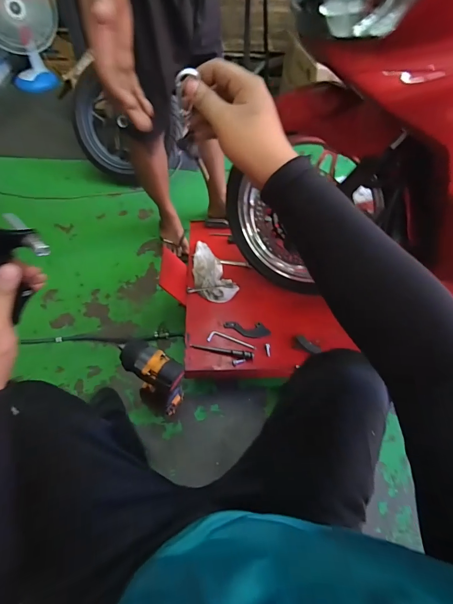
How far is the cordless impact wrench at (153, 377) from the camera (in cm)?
84.4
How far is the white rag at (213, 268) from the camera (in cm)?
104.0
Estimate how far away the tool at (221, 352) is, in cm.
88.5
